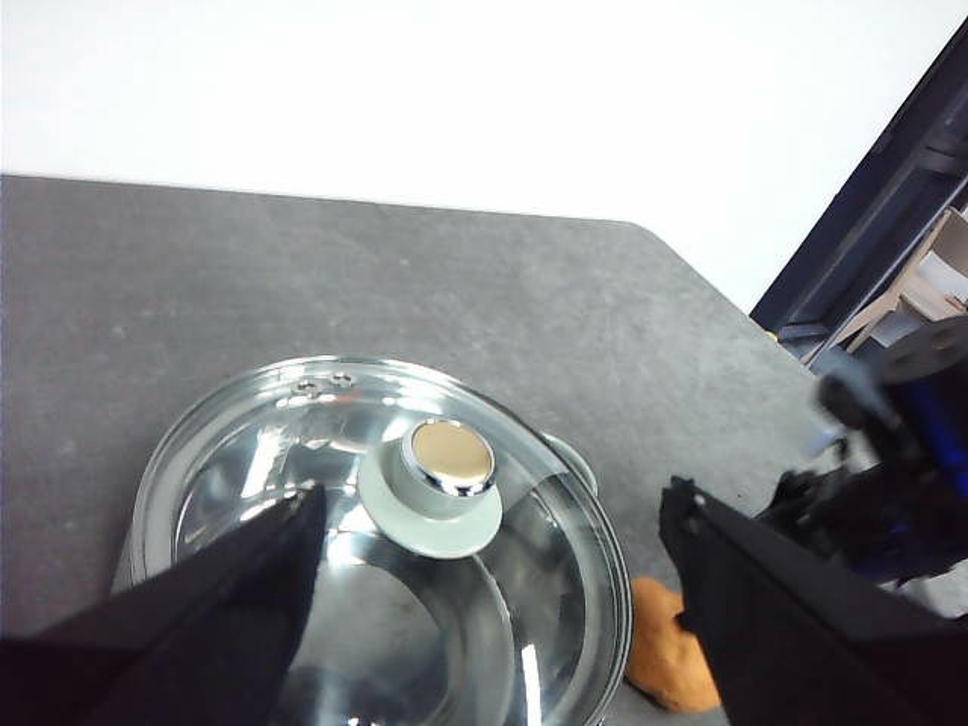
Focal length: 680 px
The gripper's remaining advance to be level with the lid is 24.3 cm.
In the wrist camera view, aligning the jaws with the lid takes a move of 1.4 cm left and 22.0 cm down.
